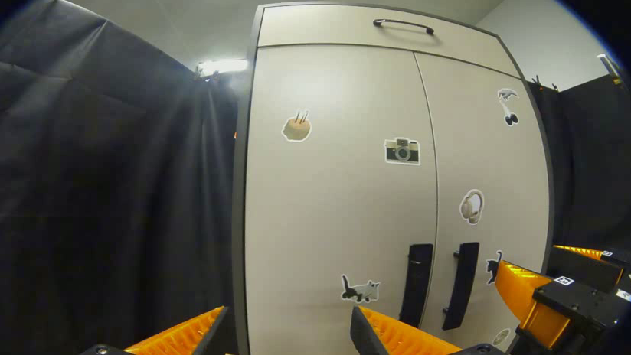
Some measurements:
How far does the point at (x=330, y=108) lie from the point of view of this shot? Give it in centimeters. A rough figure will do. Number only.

31

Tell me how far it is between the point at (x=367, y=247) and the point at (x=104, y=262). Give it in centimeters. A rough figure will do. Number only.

67

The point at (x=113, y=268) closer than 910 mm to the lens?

Yes.

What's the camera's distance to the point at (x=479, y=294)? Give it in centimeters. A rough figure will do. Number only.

27

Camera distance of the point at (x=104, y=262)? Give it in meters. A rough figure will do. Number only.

0.44

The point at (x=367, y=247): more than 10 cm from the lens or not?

Yes.

